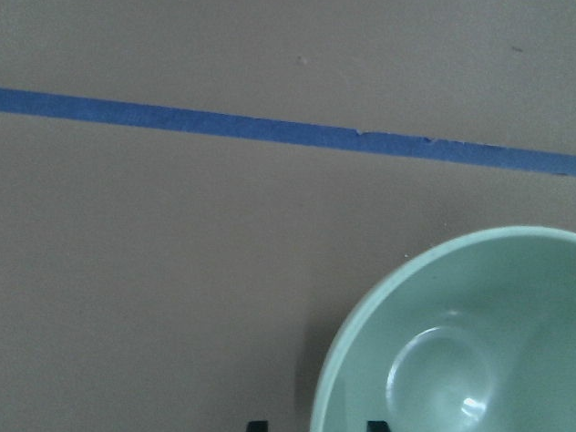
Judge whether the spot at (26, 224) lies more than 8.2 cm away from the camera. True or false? true
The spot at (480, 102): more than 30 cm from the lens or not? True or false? false
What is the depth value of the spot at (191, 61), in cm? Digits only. 18.2
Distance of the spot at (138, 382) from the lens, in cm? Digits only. 17.0
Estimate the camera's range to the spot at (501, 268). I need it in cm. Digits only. 17.1
